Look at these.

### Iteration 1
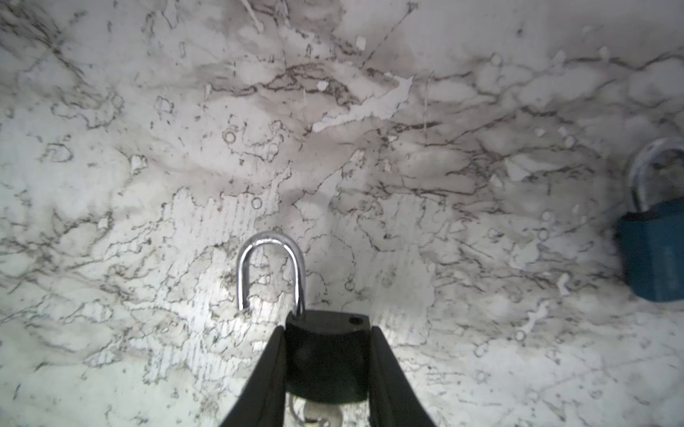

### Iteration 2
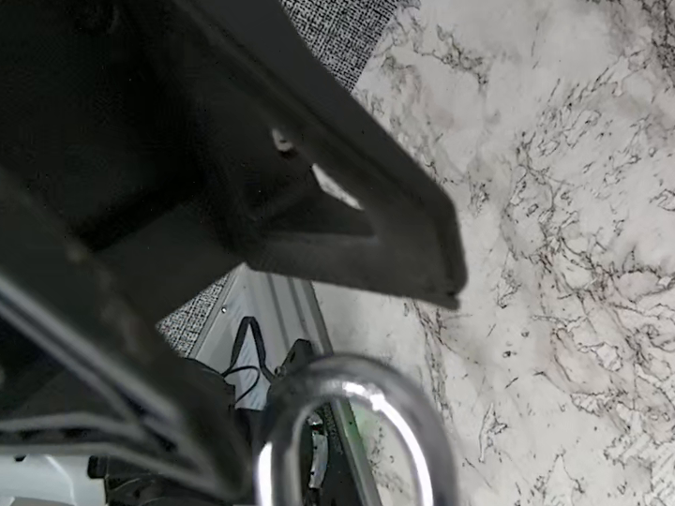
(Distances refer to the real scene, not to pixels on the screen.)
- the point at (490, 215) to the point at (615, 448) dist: 16.3 centimeters
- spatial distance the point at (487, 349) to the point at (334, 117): 29.1 centimeters
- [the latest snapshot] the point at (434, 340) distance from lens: 40.3 centimeters
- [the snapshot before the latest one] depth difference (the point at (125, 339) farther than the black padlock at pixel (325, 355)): 4.0 centimeters
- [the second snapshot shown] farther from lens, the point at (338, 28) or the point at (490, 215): the point at (338, 28)
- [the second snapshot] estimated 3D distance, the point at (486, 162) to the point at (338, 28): 30.1 centimeters
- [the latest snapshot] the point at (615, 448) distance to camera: 26.5 centimeters
